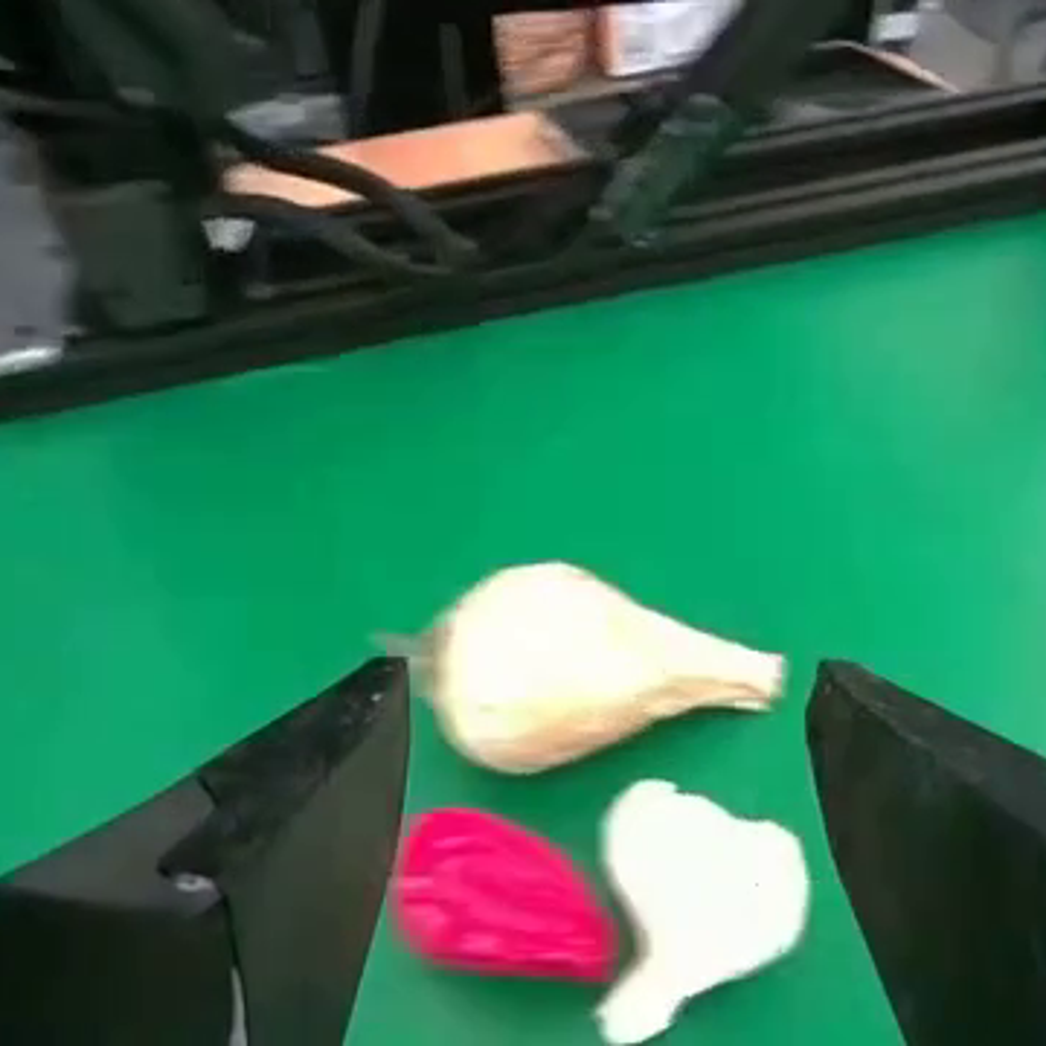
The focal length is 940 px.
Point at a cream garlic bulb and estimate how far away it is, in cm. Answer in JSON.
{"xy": [585, 669], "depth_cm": 17.4}
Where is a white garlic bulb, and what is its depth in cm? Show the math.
Pixel: (704, 890)
Edges: (624, 912), (804, 915)
Size in pixels = √((804 − 624)² + (915 − 912)²) = 180 px
True size ≈ 2.9 cm
Depth = focal length × true size ÷ size in pixels = 940 × 2.9 ÷ 180 = 15.1 cm
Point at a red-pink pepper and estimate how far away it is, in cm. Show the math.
Pixel: (501, 890)
Edges: (502, 976), (511, 822)
Size in pixels = √((511 − 502)² + (976 − 822)²) = 154 px
True size ≈ 2.5 cm
Depth = focal length × true size ÷ size in pixels = 940 × 2.5 ÷ 154 = 15.3 cm
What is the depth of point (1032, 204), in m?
0.34
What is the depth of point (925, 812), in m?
0.08
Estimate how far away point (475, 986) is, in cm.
16.4
